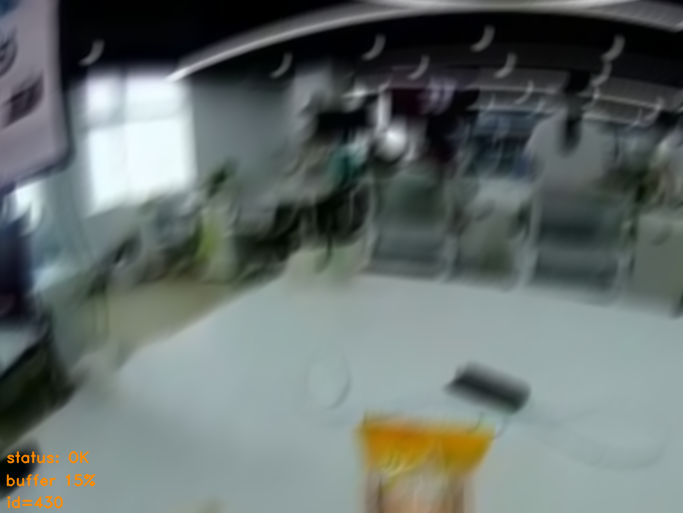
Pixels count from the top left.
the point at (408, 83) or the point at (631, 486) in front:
The point at (631, 486).
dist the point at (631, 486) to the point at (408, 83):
2.76 metres.
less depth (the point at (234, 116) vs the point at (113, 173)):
The point at (113, 173).
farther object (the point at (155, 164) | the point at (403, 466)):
The point at (155, 164).
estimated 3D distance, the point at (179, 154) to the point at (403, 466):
5.71 metres.
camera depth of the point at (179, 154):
5.17 metres.
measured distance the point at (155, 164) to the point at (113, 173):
0.62 metres.
